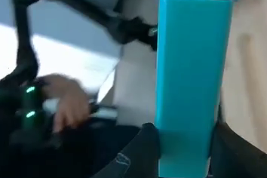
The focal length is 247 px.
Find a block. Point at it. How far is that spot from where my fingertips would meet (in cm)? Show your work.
Where the fingertips would meet: at (188, 136), depth ≈ 10.9 cm
Block: at (190, 80), depth ≈ 9.1 cm
Ahead = object depth − fingertip depth = 9.1 − 10.9 = -1.8 cm
Right of the fingertips ≈ -0.1 cm
Down from the fingertips ≈ -2.4 cm
Distance = √(ahead² + right² + down²) = √((-1.8)² + (-0.1)² + (-2.4)²) = 3.0 cm
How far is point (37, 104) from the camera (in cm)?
45.3
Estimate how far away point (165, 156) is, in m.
0.103
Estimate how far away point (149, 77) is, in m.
3.132
